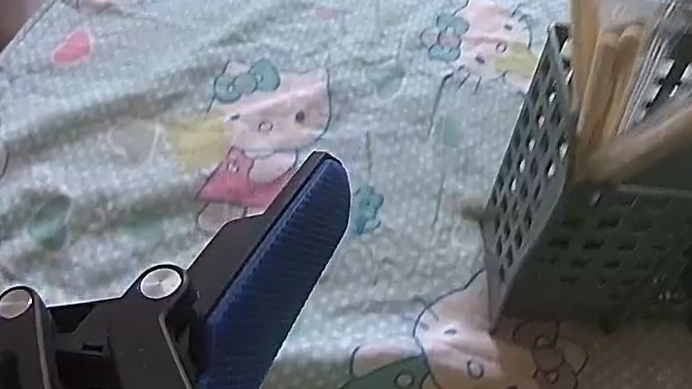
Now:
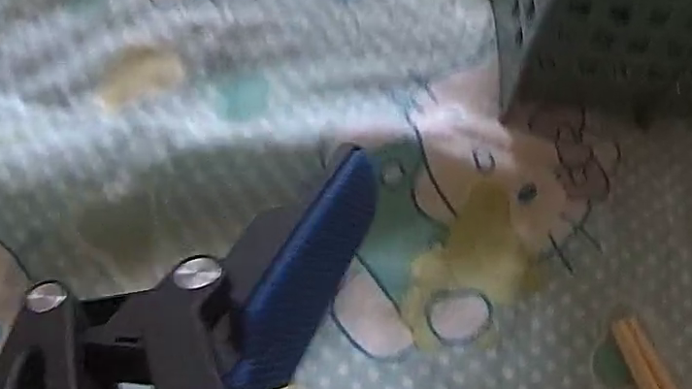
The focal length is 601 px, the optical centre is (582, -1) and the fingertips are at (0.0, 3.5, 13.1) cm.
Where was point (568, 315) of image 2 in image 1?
out of view
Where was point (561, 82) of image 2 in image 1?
[538, 304]
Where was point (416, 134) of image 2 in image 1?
[422, 351]
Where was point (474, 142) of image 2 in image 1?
[467, 355]
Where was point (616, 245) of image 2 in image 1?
out of view
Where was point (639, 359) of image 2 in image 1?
out of view
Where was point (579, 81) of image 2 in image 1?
[553, 302]
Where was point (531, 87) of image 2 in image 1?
[514, 307]
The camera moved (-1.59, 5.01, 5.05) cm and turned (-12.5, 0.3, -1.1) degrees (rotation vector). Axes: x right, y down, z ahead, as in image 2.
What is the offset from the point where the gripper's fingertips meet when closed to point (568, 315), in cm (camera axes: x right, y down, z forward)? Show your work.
Same point in image 1: out of view, so can't triangulate
Depth by eye ~ 16.8 cm
Right of the camera ~ -0.4 cm
Down from the camera ~ 9.8 cm
Offset = (right, down, depth) - fingertips = (-0.4, 9.8, 16.8) - (0.0, 3.5, 13.1) = (-0.4, 6.3, 3.7) cm
If I closed now, would that point be between the fingertips? no
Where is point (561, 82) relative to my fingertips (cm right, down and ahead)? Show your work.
Same point in image 1: (538, 304)
Lens distortion: too large to triangulate
Depth by eye ~ 21.4 cm
Right of the camera = (x - centre x) * depth / focal length = (561 - 582) * 21.4 / 601 = -0.7 cm
Down from the camera = (y - centre y) * depth / focal length = (82 - (-1)) * 21.4 / 601 = 3.0 cm
Offset = (right, down, depth) - fingertips = (-0.7, 3.0, 21.4) - (0.0, 3.5, 13.1) = (-0.7, -0.5, 8.3) cm
If I closed now, would that point be between the fingertips? no
